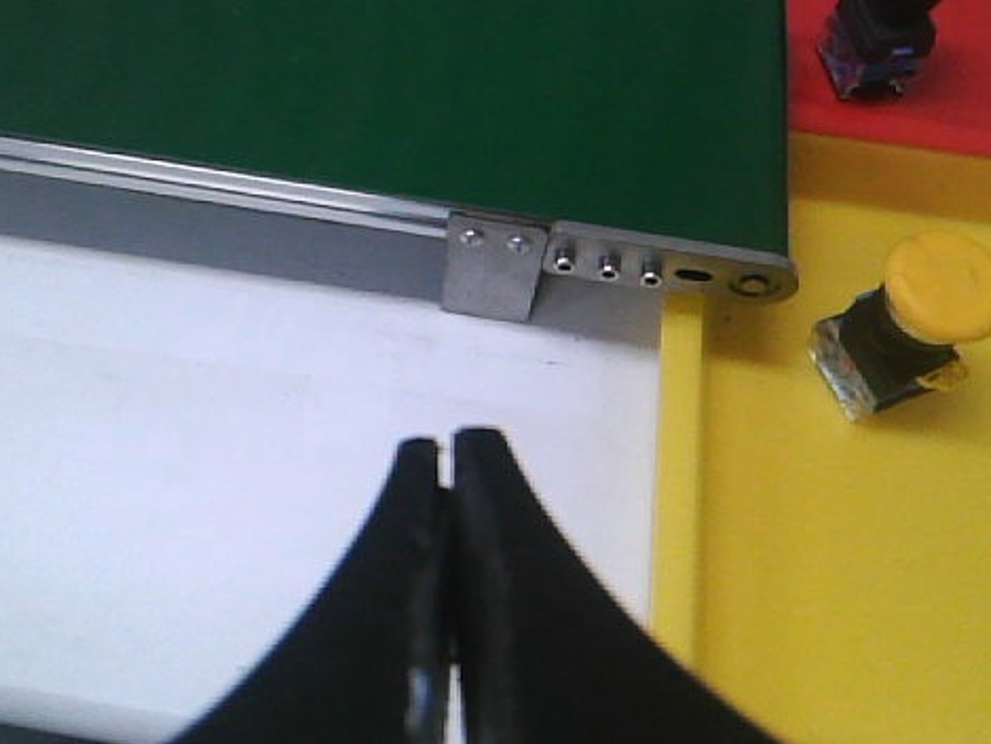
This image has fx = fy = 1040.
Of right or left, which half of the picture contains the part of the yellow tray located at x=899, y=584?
right
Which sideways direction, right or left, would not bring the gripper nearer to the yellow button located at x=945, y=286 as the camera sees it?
left
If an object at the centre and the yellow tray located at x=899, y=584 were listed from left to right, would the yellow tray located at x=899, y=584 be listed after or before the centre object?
after
